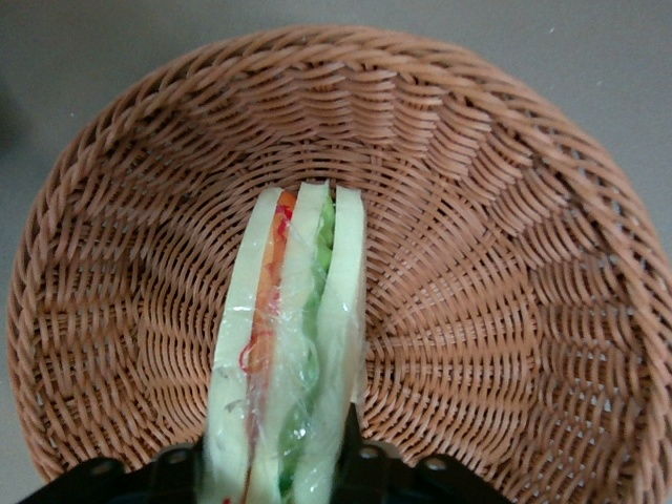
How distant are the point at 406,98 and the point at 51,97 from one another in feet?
0.660

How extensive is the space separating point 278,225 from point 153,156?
0.077 m

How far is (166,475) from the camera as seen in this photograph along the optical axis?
10.0 cm

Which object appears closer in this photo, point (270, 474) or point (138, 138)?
point (270, 474)

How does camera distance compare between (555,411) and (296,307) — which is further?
(555,411)

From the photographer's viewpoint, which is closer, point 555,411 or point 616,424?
point 616,424

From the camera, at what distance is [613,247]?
0.160 meters

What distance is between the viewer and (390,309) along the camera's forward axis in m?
0.217

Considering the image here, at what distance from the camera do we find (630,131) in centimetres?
19.1

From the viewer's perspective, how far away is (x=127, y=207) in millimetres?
196

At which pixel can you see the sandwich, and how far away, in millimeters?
(289, 348), 129 millimeters

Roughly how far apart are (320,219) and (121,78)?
15.3 centimetres

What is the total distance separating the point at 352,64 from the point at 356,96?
0.050 feet

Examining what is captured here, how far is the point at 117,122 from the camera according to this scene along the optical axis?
0.166 metres

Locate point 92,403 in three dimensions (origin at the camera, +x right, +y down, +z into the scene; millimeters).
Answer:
(-127, 76, 209)

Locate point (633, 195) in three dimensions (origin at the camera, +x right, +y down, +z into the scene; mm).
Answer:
(111, -23, 153)

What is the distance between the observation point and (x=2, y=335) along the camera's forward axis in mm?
246

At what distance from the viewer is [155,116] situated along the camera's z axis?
0.559 feet
